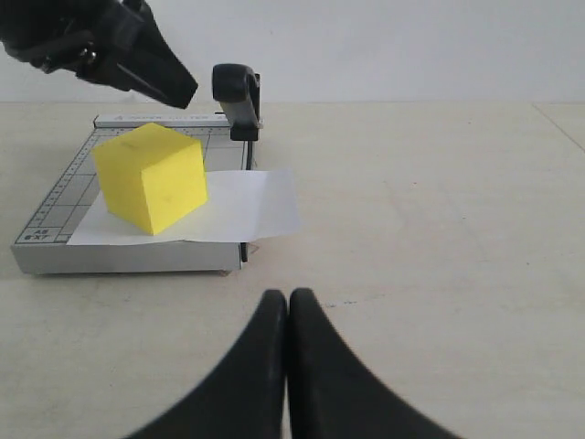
How far does the camera sit from the paper at [250, 206]?
Answer:
Judging by eye, the paper at [250, 206] is 0.397 metres from the camera.
how much further forward from the jaw tips to the yellow cube
Answer:
The yellow cube lies ahead of the gripper tips, along the gripper axis, by 0.223 metres.
Give me the side offset to the yellow cube, measured from the fingertips.
Answer:
To line the gripper up with the yellow cube, it needs to move 0.099 metres left.
Left/right offset of the paper at [250, 206] with respect to the end effector?
Answer:
Taken left-right from the claw, the paper at [250, 206] is located 0.030 metres left.
